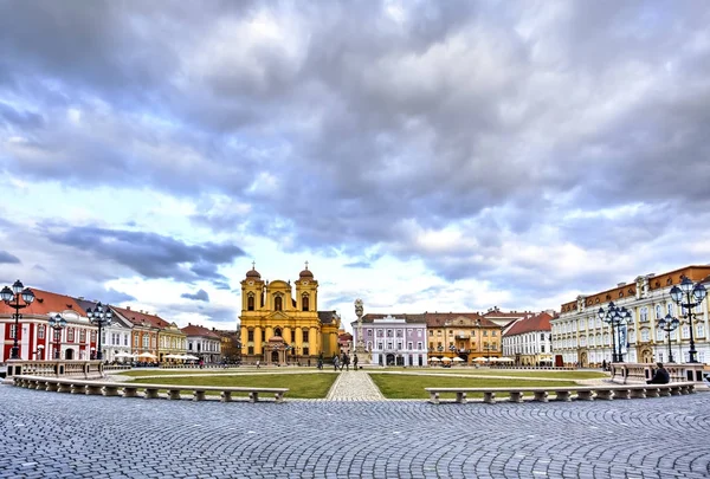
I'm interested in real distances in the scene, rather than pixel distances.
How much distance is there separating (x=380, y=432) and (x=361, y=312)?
66059 millimetres

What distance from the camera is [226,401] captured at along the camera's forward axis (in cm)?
1984

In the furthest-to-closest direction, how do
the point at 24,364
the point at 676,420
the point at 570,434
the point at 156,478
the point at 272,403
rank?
the point at 24,364 > the point at 272,403 > the point at 676,420 > the point at 570,434 > the point at 156,478

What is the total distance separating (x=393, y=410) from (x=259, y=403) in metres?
4.90

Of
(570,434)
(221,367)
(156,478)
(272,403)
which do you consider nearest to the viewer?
(156,478)

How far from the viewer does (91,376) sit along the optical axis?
35312 mm

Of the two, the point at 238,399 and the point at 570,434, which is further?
the point at 238,399

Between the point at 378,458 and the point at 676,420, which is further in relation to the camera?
the point at 676,420

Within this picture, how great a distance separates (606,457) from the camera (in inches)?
388

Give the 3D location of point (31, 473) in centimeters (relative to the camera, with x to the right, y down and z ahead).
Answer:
(-462, 334, 830)

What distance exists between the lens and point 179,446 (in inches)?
424

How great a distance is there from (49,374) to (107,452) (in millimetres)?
25533

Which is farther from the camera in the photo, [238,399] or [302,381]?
[302,381]

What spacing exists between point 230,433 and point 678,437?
9.38 metres

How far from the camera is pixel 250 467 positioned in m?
9.01

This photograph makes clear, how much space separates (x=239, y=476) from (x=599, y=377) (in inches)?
1517

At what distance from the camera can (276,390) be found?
768 inches

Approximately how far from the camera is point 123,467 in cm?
882

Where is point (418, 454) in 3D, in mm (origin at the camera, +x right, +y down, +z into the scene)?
(1099, 3737, 10094)

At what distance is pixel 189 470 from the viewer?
8758 millimetres

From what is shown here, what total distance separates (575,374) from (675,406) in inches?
1294

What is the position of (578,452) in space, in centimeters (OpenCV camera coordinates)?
(395, 377, 1030)

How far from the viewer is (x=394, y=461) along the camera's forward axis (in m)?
9.48
